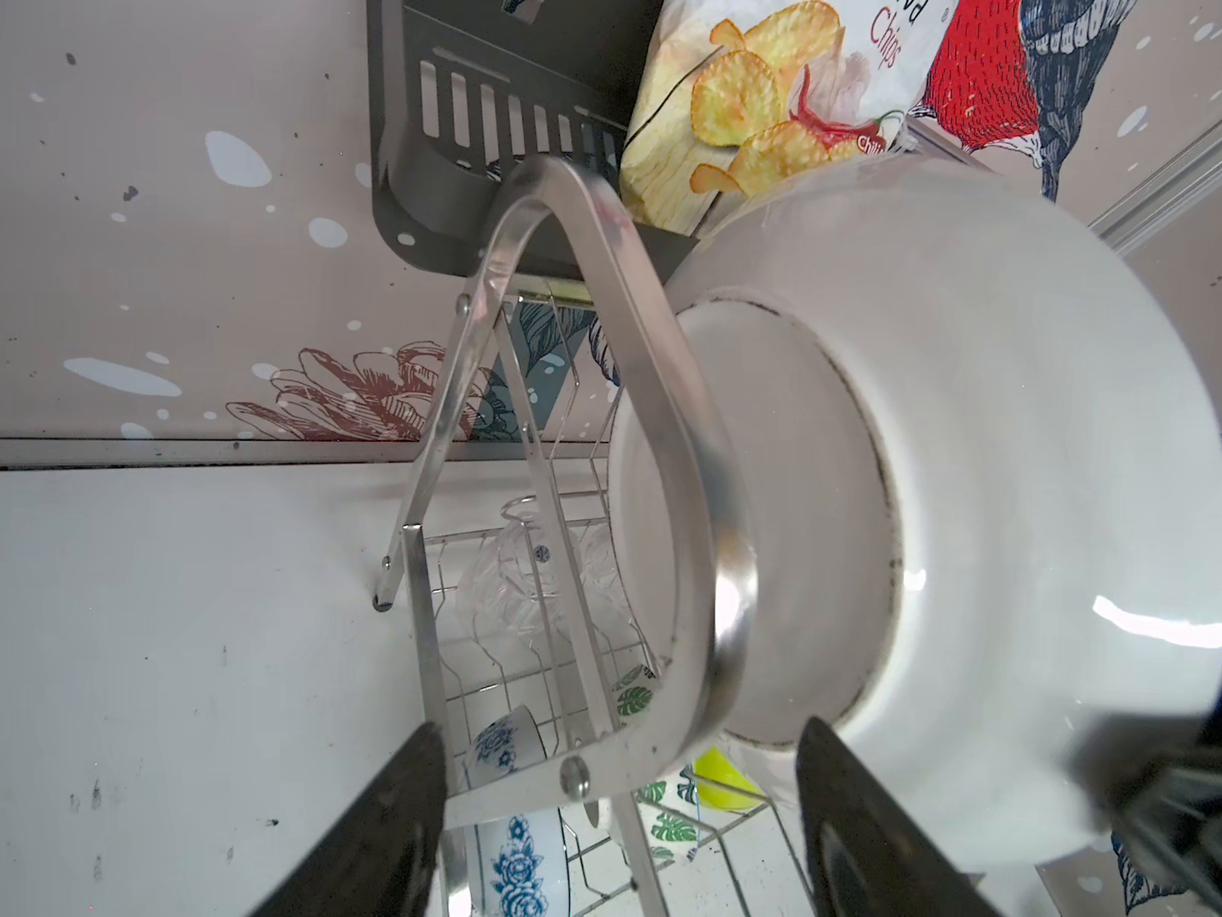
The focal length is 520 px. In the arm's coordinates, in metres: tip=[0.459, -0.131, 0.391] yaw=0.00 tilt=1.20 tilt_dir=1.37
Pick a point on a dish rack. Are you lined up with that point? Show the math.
Dish rack: pixel (609, 759)
Spot straight below the gripper: (361, 865)
Error right in the picture ~ 0.015 m
Error up in the picture ~ 0.004 m
Picture right, in the arm's axes = (cos(yaw), sin(yaw)) = (cos(0.00), sin(0.00)) = (1.000, 0.000)
Picture up, in the arm's axes = (-sin(yaw), cos(yaw)) = (0.000, 1.000)
Move = error right * picture right + error up * picture up = 0.015 * (1.000, 0.000) + 0.004 * (0.000, 1.000) = (0.015, 0.004) m
Goal = tip + move = (0.459, -0.131) + (0.015, 0.004) = (0.474, -0.127) m
Distance to move = sqrt(0.015**2 + 0.004**2) = 0.016 m
Lined up (within 0.02 m)? 0.016 < 0.02, so yes
